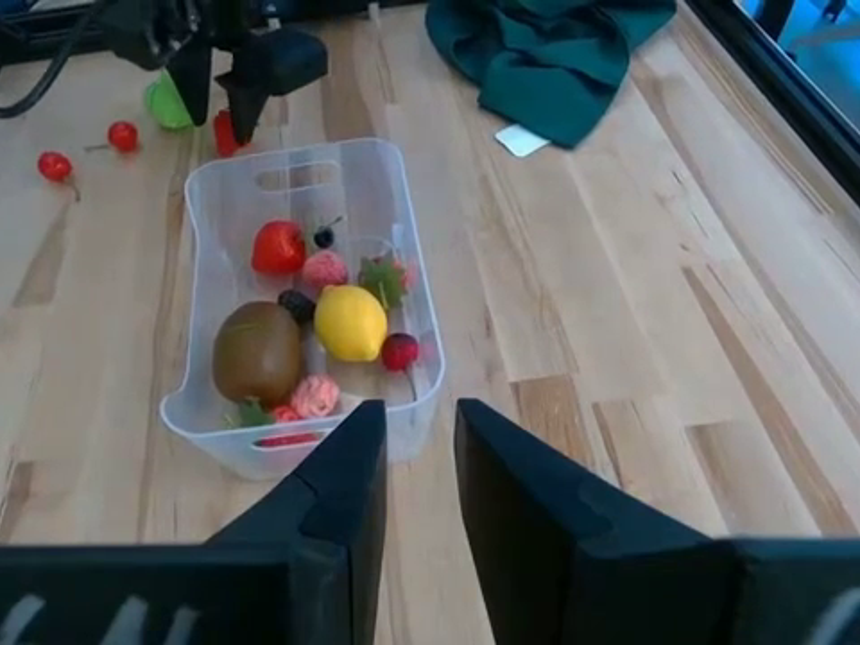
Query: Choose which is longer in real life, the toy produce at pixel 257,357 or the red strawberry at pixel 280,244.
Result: The toy produce.
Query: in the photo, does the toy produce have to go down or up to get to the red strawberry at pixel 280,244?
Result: Up.
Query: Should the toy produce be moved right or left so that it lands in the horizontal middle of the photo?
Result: Right.
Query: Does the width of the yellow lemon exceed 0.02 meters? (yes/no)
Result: Yes.
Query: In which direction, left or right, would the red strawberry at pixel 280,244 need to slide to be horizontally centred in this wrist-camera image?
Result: Right.
